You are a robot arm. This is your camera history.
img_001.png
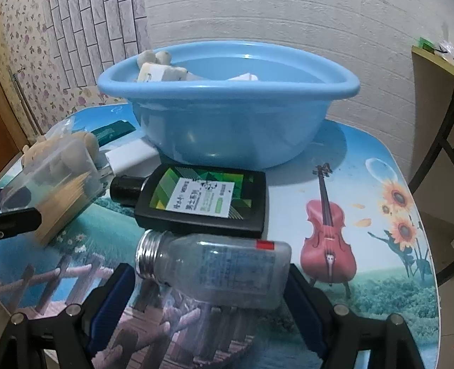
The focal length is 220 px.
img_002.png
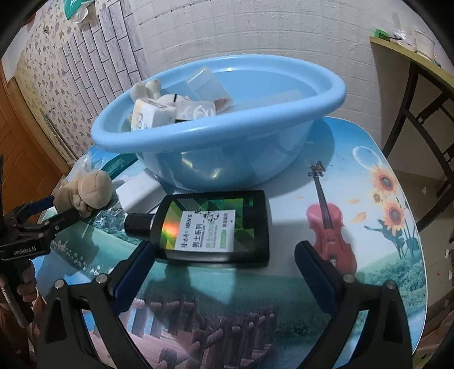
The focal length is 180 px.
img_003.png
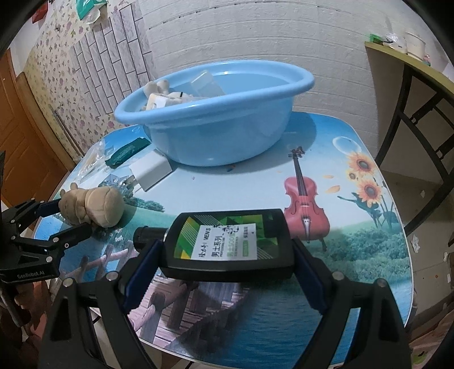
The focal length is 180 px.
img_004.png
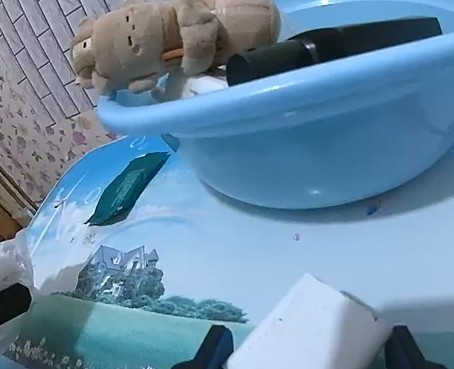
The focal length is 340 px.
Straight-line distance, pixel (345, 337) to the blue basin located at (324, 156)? About 7.3 cm, straight-line.
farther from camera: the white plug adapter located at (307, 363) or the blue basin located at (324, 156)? It's the blue basin.
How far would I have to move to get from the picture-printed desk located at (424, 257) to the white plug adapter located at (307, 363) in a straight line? About 8.4 cm.
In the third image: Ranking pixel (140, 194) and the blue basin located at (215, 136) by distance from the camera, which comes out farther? It's pixel (140, 194).
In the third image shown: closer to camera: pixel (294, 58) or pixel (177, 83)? Looks like pixel (177, 83).
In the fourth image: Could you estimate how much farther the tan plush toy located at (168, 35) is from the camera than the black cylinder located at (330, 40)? It's 2.8 cm deeper.
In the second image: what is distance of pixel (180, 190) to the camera I'd say 17.8 cm.
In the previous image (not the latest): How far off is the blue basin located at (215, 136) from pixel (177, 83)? They're about 20.2 cm apart.
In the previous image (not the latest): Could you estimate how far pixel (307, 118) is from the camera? Somewhere near 26.2 cm.
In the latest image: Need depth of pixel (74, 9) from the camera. 77.2 cm.
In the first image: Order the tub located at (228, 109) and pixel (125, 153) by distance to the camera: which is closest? The tub located at (228, 109) is closest.
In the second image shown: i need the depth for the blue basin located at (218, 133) 6.9 cm, roughly.
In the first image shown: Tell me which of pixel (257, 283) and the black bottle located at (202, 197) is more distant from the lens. the black bottle located at (202, 197)
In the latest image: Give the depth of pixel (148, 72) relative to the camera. That's 16.6 cm.
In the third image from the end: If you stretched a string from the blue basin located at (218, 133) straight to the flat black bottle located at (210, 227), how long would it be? About 7.2 cm, straight-line.
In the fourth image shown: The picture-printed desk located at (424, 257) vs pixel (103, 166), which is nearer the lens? The picture-printed desk located at (424, 257), it seems.
